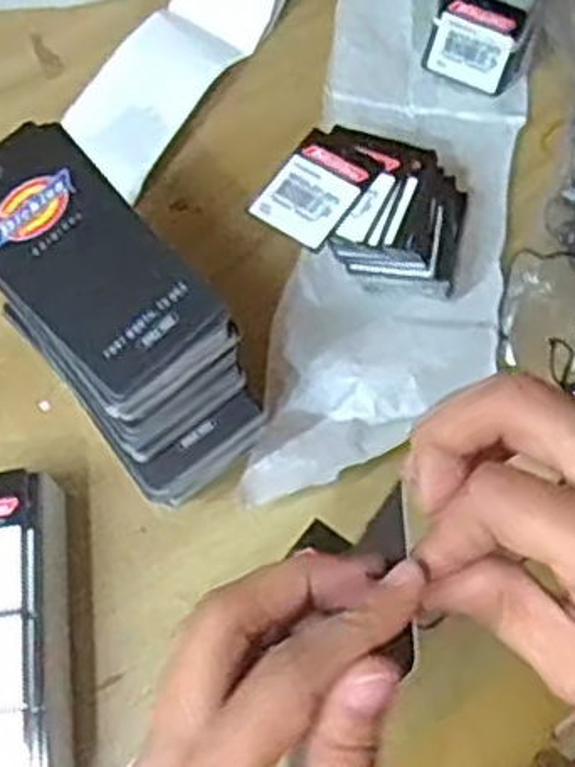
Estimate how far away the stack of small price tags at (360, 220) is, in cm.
43.6
